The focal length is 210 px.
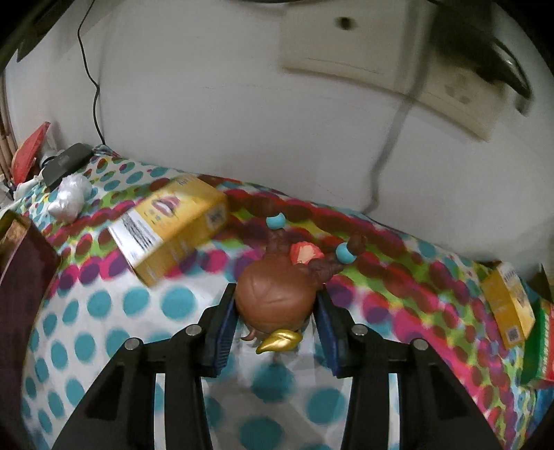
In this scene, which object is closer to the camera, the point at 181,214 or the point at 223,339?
the point at 223,339

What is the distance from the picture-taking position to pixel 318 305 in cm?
9.8

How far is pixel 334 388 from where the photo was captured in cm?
10.1

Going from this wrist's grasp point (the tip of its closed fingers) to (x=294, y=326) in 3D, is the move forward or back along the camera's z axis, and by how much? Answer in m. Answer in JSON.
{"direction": "back", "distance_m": 0.034}

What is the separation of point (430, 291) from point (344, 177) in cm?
13.0

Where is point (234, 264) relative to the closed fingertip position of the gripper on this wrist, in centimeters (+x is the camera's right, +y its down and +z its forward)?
(-3.5, -1.4, 2.6)

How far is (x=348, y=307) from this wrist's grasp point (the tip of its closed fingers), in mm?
50

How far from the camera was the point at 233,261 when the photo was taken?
15.7 centimetres

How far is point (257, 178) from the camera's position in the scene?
0.214 m

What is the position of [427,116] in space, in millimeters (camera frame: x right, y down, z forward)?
(109, -87, 112)

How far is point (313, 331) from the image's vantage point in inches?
4.97

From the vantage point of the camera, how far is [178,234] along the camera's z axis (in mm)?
138

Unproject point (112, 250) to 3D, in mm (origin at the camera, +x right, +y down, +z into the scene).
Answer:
(-152, 15, 149)

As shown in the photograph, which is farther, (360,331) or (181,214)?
(181,214)

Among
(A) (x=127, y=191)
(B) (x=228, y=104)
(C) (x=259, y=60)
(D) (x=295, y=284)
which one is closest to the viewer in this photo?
(D) (x=295, y=284)

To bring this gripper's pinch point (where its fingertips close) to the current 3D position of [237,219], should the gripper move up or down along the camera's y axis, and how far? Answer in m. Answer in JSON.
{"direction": "up", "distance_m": 0.049}

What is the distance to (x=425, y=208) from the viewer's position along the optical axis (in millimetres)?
167

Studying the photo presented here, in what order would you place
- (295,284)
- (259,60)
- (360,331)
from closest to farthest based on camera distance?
(360,331), (295,284), (259,60)

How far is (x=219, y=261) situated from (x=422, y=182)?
0.181m

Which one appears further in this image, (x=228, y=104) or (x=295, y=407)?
(x=228, y=104)

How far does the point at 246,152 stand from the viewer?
0.197 meters

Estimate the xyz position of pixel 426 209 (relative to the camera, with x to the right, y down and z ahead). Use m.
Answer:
(0.137, -0.024, 0.167)

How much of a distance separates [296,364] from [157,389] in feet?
0.295

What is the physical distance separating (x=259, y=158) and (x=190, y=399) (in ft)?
0.637

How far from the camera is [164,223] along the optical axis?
0.137m

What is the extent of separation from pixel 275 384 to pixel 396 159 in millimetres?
183

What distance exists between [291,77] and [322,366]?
200 mm
